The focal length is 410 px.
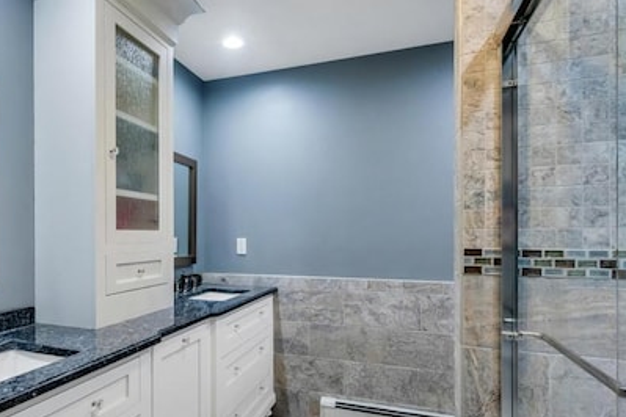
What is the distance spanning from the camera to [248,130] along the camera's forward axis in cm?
313

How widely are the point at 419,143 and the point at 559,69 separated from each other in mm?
1327

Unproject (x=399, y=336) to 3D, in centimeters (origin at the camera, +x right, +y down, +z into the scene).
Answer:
(53, 83, 275)

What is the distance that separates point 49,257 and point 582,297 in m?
1.98

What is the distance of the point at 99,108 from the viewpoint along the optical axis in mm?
1590

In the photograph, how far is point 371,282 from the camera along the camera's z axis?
284cm

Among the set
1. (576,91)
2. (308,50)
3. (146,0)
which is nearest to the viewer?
(576,91)

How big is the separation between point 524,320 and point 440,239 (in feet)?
4.22

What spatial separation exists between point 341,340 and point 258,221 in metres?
1.03

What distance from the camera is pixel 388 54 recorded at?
298 cm

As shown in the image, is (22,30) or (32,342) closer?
(32,342)

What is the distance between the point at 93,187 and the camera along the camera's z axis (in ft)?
5.06

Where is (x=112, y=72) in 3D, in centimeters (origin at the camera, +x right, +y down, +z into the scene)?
(-86, -58, 168)

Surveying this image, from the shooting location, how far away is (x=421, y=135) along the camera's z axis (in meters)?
2.89

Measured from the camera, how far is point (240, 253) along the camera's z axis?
10.1ft

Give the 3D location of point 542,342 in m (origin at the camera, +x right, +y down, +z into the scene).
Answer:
(0.75, 0.46, 1.52)

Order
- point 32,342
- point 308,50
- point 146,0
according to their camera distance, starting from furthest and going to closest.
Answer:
1. point 308,50
2. point 146,0
3. point 32,342

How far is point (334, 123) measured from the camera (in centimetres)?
301

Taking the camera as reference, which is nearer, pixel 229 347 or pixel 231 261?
pixel 229 347

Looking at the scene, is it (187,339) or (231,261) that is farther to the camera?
(231,261)

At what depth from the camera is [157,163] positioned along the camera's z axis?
205 cm

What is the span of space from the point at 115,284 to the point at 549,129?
1.72m

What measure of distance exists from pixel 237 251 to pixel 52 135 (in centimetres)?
169
